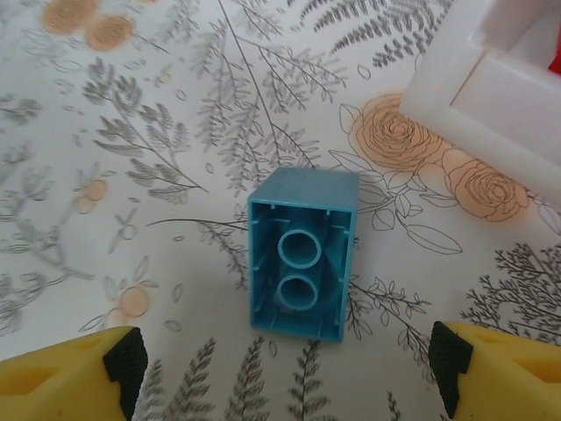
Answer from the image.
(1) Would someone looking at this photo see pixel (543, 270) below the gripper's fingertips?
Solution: No
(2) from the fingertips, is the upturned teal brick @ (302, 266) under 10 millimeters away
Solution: No
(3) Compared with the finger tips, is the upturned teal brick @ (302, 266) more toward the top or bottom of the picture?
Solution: Top
